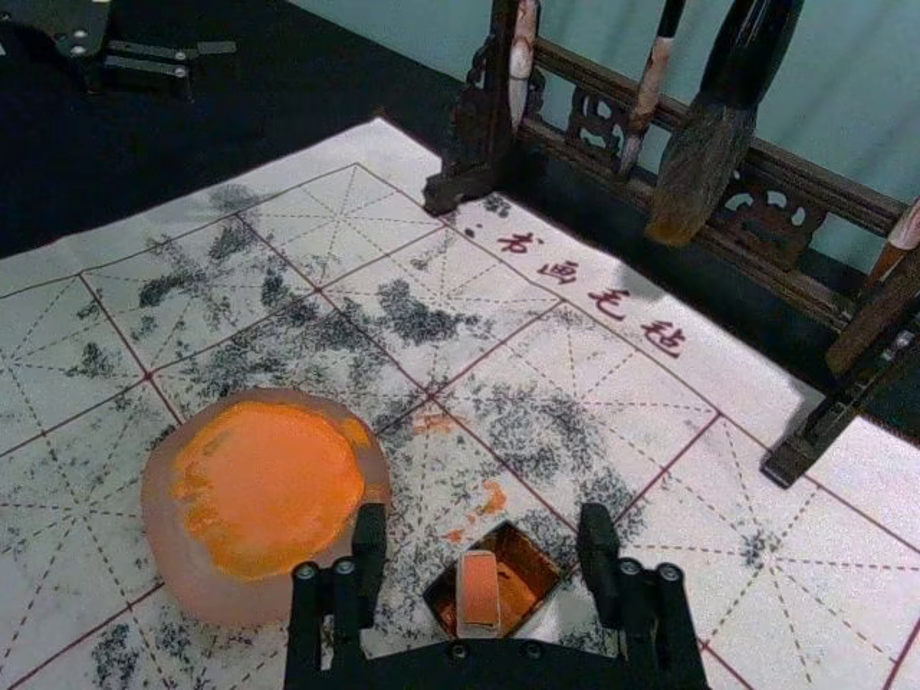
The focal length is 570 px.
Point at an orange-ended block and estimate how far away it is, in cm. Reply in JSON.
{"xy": [477, 574], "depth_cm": 14.5}
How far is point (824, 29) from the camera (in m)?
0.306
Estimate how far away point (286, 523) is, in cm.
21.4
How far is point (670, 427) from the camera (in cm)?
26.4
